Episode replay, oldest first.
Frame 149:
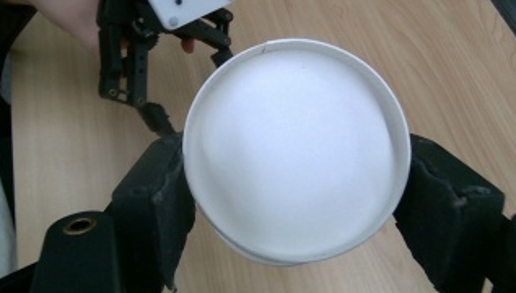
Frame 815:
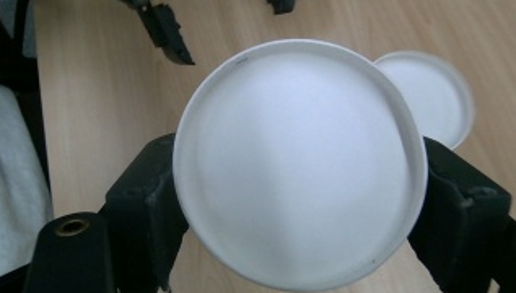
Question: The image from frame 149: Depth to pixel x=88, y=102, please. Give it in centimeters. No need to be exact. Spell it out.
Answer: forty centimetres

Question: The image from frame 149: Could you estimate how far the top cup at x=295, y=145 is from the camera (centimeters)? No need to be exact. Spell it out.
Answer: nine centimetres

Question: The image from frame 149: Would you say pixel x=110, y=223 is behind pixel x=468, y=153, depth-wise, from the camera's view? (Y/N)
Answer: N

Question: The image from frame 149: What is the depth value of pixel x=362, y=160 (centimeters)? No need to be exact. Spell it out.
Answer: eight centimetres

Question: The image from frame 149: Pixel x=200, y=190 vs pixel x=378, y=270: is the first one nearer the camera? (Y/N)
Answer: Y

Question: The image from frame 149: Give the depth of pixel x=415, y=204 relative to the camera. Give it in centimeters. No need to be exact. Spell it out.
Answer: eight centimetres

